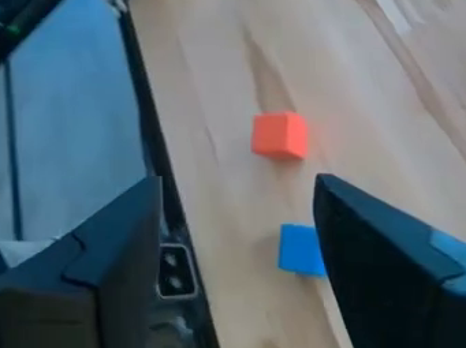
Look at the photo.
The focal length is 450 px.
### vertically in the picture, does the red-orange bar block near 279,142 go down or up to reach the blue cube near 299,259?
Down

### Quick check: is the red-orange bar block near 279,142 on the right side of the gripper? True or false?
True

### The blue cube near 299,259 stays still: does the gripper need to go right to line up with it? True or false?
True

